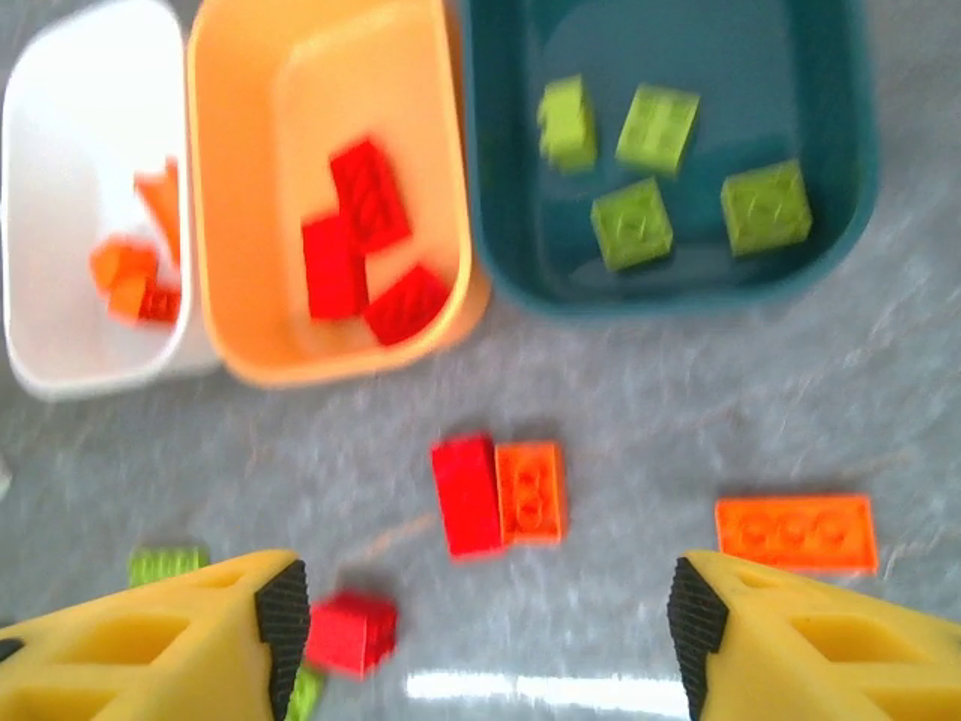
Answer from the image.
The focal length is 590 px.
Query: For a viewer looking at a mirror reflection of this photo, which item sits on the left-hand side, the orange brick located at 816,533 or the lime square lego located at 628,218?
Result: the orange brick
Query: In the camera view, does sliding the lime square lego located at 628,218 away from the orange brick located at 816,533 mean moving it left or right?
Result: left
Query: Which side of the studded lime brick located at 766,202 would you tap to send it toward the middle of the picture, left or right?
Result: right
